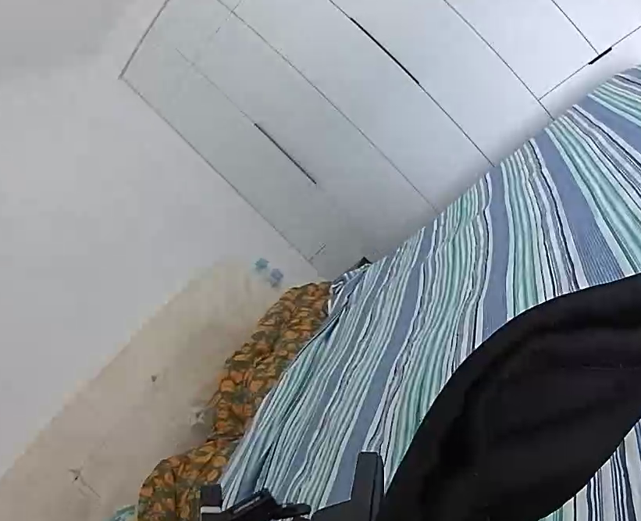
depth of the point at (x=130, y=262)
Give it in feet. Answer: 6.4 feet.
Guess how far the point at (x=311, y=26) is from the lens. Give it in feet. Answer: 7.5 feet.
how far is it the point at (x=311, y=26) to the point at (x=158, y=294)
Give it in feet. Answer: 5.0 feet.
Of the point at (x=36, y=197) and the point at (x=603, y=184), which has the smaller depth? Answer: The point at (x=603, y=184).
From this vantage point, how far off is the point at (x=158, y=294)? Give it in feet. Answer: 6.4 feet.
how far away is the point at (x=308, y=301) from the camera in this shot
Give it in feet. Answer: 6.3 feet.
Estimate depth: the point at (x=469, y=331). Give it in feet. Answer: 2.6 feet.
